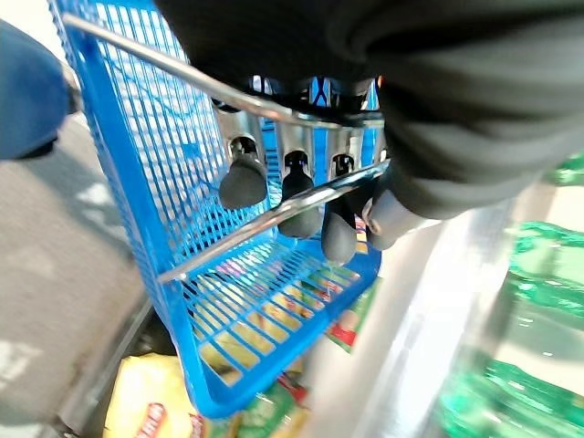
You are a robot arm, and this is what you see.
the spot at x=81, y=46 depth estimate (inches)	5.2
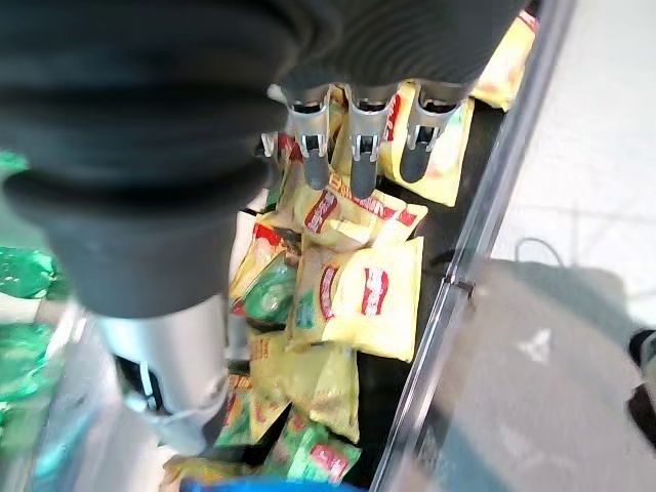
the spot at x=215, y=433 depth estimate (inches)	3.7
